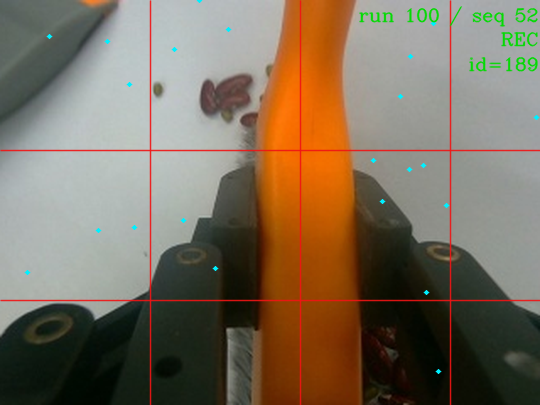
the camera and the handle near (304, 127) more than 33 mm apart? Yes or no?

Yes.

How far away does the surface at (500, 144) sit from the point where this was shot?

The camera is 134 mm from the surface at (500, 144).

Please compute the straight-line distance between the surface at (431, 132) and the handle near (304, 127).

Close to 89 mm.

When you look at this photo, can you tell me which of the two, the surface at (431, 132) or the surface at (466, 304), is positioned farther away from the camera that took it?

It's the surface at (431, 132).

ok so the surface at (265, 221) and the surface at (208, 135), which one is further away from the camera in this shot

The more distant is the surface at (208, 135).

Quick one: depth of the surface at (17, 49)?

The surface at (17, 49) sits about 202 mm away.

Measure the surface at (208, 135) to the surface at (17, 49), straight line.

roughly 132 mm

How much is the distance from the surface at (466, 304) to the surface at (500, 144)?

It comes to 100 mm.

